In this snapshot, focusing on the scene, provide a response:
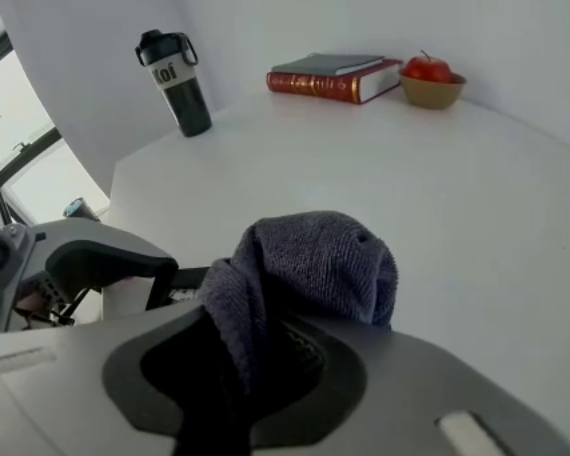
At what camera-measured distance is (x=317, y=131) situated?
27.9 centimetres

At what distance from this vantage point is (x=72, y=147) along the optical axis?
79.1cm

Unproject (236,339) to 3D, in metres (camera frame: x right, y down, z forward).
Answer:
(-0.019, 0.049, 0.082)

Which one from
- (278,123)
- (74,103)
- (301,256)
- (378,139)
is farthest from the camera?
(74,103)

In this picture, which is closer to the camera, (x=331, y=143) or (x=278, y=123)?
(x=331, y=143)

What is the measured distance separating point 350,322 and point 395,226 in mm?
106

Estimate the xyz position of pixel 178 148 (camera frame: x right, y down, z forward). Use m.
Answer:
(-0.204, -0.153, 0.334)

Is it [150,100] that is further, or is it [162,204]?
[150,100]

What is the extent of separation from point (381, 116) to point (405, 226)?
0.708ft

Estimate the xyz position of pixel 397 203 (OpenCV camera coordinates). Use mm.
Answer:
(100, -20, 174)

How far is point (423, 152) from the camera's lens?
212 millimetres

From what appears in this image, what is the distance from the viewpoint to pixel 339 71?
0.966ft

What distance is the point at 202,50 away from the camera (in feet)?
2.92

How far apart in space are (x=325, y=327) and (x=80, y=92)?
159.6cm

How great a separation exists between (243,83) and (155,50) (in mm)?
744

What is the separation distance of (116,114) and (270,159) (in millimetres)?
1351

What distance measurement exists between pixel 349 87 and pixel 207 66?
3.919 feet

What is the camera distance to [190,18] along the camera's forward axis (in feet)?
2.38

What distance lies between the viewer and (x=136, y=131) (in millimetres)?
1001

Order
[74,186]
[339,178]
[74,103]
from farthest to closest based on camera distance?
[74,186], [74,103], [339,178]

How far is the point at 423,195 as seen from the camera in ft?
0.57

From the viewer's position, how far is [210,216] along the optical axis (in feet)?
0.65

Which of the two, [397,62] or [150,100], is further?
[150,100]
